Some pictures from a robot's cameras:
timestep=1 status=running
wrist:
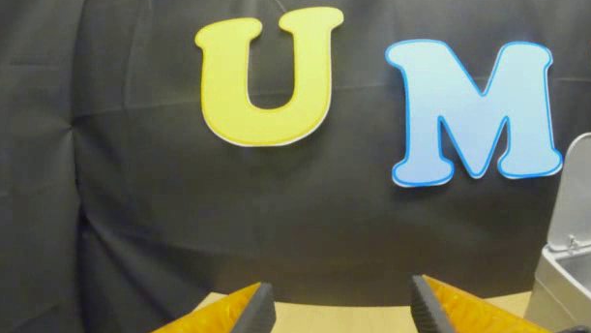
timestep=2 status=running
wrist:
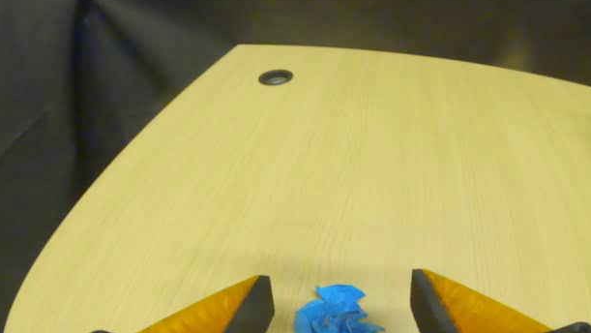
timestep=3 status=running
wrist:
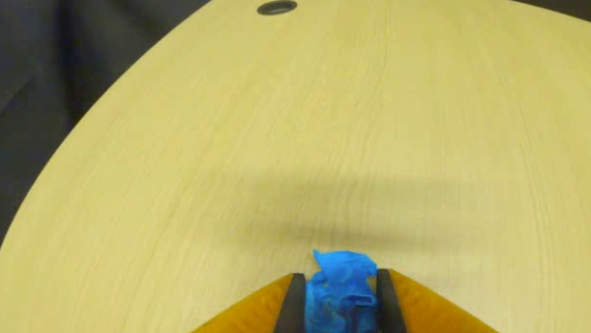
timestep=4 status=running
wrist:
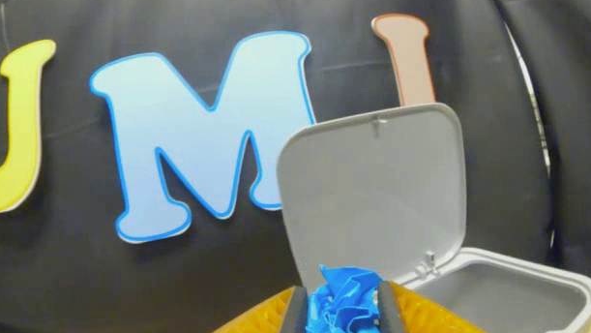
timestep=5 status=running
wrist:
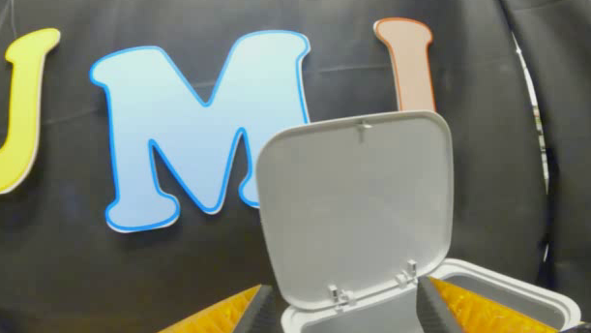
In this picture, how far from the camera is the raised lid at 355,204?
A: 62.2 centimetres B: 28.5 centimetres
B
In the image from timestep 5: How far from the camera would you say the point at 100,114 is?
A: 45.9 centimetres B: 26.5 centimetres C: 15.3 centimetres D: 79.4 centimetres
A
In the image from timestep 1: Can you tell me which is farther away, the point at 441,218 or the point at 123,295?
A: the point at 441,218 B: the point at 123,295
B
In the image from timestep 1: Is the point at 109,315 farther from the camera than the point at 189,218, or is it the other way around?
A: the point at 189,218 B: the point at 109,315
B
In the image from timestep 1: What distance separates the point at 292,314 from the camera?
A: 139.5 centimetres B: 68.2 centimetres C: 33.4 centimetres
B
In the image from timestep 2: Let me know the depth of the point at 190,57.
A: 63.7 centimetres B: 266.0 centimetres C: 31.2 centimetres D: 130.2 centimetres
A
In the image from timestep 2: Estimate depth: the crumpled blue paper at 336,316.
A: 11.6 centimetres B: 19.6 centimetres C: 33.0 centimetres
B
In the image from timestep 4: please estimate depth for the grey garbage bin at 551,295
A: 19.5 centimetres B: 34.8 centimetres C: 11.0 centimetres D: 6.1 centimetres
A
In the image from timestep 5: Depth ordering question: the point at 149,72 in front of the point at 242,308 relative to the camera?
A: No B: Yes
A
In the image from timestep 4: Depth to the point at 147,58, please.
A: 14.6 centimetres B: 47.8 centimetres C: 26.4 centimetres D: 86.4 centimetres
B
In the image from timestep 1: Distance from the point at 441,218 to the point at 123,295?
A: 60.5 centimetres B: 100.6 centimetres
B
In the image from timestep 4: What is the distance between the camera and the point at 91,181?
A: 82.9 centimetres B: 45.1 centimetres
B
